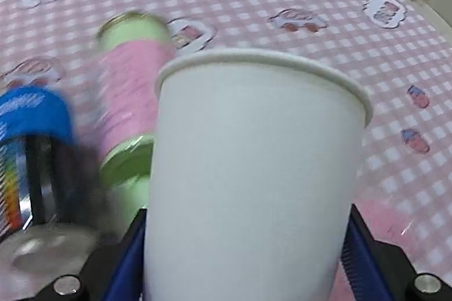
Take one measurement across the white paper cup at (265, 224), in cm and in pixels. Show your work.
True size ≈ 5.3 cm
Opposite edges: (148, 215), (345, 231)
Size in the image = √((345 - 148)² + (231 - 215)²) = 198 px
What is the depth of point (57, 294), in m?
0.066
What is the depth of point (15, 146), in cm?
17.8
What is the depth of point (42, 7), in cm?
36.6
